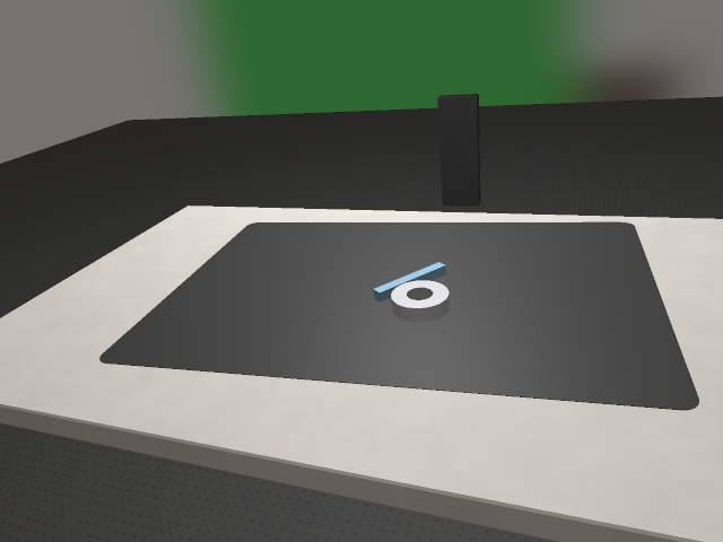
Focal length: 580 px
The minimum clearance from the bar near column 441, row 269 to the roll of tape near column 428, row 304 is 11 mm.
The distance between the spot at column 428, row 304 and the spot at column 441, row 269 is 109 mm.
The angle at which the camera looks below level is 26 deg.
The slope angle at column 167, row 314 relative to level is 0 deg.
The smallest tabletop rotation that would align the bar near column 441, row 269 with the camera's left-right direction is 34 deg.
